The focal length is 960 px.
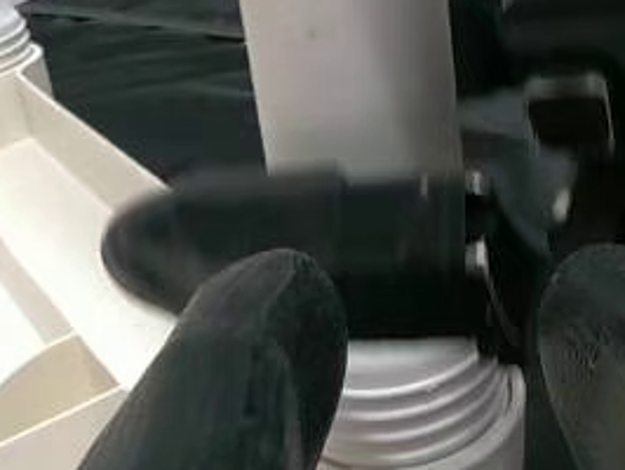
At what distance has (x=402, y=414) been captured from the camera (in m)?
0.181

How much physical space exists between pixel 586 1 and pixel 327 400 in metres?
0.075

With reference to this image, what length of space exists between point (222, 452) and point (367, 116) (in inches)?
4.27

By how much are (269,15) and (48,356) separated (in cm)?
11.0

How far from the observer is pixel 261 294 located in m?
0.085

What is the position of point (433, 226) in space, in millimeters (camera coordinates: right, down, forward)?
(20, -1, 155)

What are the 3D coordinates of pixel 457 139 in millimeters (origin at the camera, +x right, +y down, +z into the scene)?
(27, -17, 175)

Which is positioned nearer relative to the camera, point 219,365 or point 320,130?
point 219,365

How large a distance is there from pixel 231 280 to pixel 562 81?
7.6 centimetres

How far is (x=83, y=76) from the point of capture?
52.7 centimetres

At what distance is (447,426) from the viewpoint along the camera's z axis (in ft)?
0.604

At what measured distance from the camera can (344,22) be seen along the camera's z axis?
0.530 ft

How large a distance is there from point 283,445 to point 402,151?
10.4 centimetres

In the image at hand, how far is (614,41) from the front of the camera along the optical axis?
0.135m

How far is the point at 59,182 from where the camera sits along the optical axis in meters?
0.389

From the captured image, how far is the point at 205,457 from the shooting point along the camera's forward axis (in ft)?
0.207

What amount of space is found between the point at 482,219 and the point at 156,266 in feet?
0.184

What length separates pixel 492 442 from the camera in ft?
0.628

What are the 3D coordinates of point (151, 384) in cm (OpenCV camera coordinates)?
(-1.2, 1.1, 7.2)
